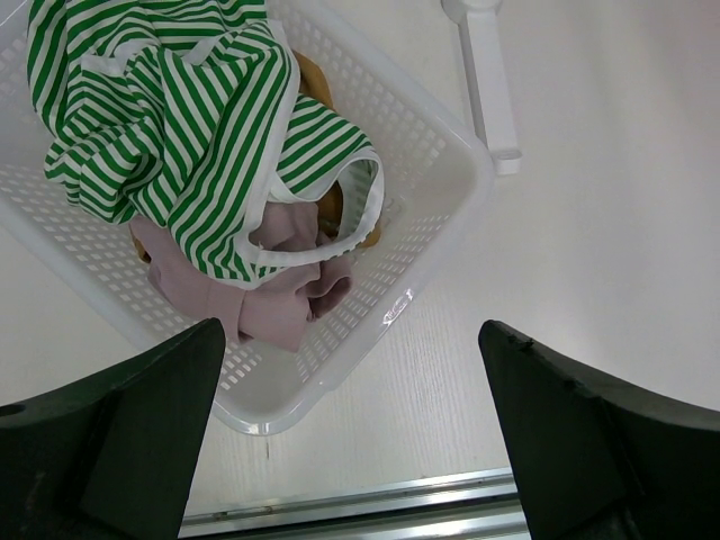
Please tell me whether the basket at (450, 145) or point (485, 43) is farther from the camera.
point (485, 43)
Please tell me whether point (57, 520) or the green striped garment at (191, 125) is farther from the camera.
green striped garment at (191, 125)
Please tell me whether point (93, 457) or point (261, 519) is farther from the camera.
point (261, 519)
Please tell me whether point (300, 110) or point (428, 208) is farther from the camera.
point (428, 208)
In the actual world, the basket at (450, 145) is how far from the green striped garment at (191, 125), in cm?
18
From this vantage point, how far off is point (227, 48), in cm?
31
